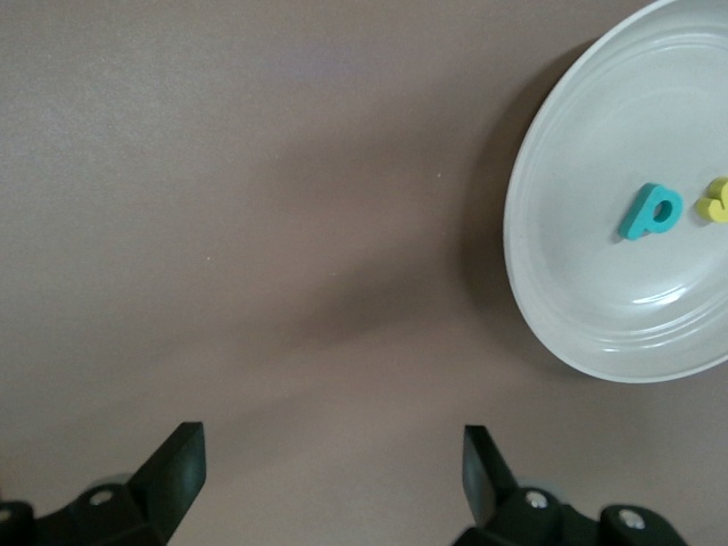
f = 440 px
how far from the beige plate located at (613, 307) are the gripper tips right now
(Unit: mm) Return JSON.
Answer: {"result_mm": 183}
